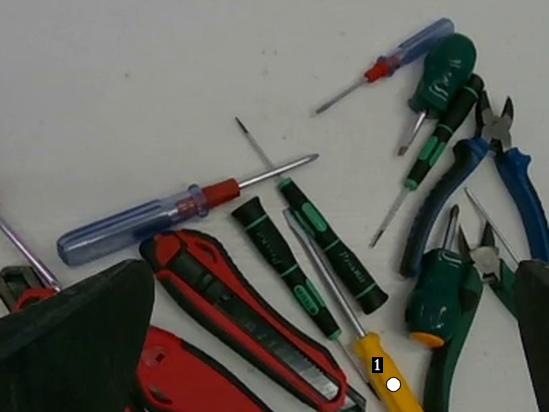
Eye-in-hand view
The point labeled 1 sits 9.2 in from the gripper's fingertips.
